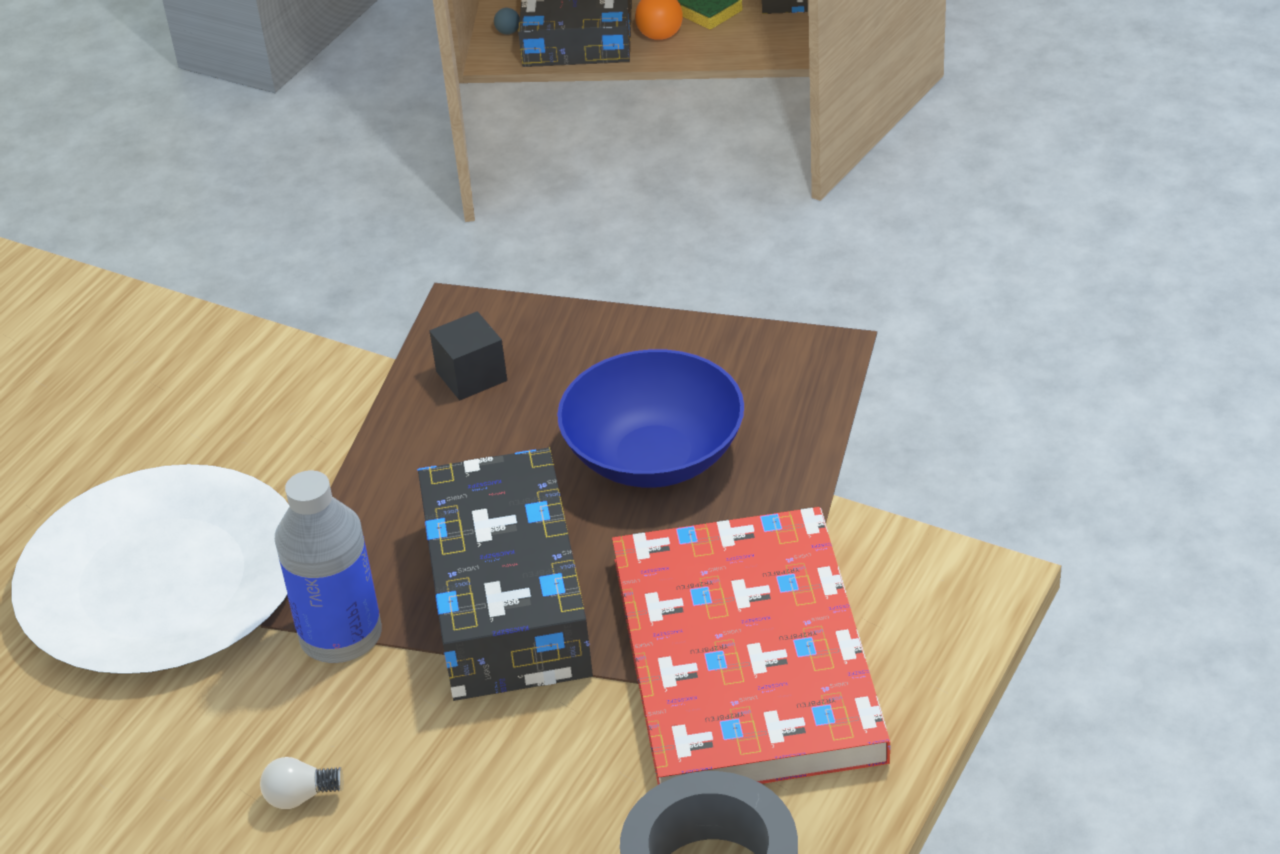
With the bulb seen at 297,782 as zero, what's the depth of the bowl seen at 651,416? Round it. Answer: ~28 centimeters.
With the cube seen at 468,355 as zero, what's the depth of the spot at 630,291? Round it. Answer: ~112 centimeters.
With the spot at 43,766 as zero, what's the depth of the spot at 508,282? Round it. Answer: ~138 centimeters.
With the spot at 135,538 as zero, what's the depth of the spot at 956,371? Round it. Answer: ~104 centimeters.
Let me know the depth of the box seen at 504,575. Round it. Answer: ~157 centimeters.
how far away is the spot at 363,577 from the camera in this shot
Round it. Answer: ~156 centimeters.
Please determine how far apart the spot at 43,766 and the cube seen at 468,355 are. Round it. Answer: ~46 centimeters.
